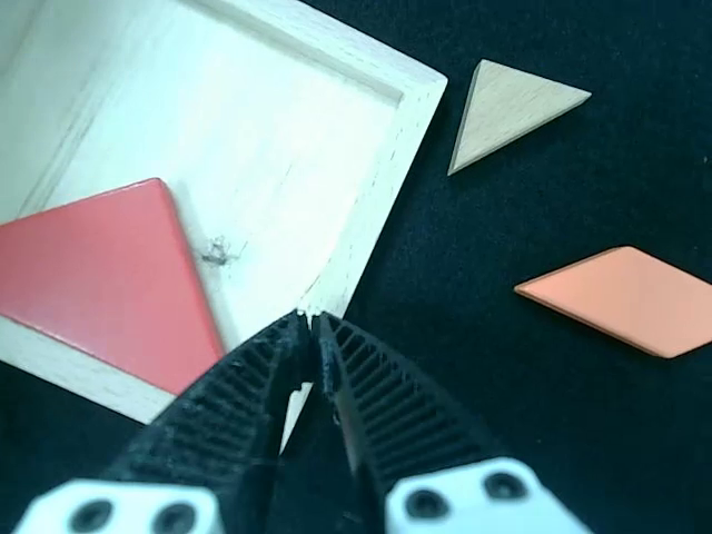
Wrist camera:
**Measured from the camera, is the point at 377,503 farther than the red triangle at 100,278? True or false?**
False.

**From where this photo was taken, how far away is the wooden tray at 384,189 in m?**
0.152 m.

**Q: distance between the wooden tray at 384,189 and the red triangle at 100,278 in m?**
0.086 m.

**the camera and the point at 386,377 less than 0.07 m apart? True or false?**
False.

**What distance separates the point at 323,89 from the point at 423,83 in m?**
0.030 m.

**Does the point at 423,83 fall at a range of less than 0.4 m from the camera? True or false?**
True.

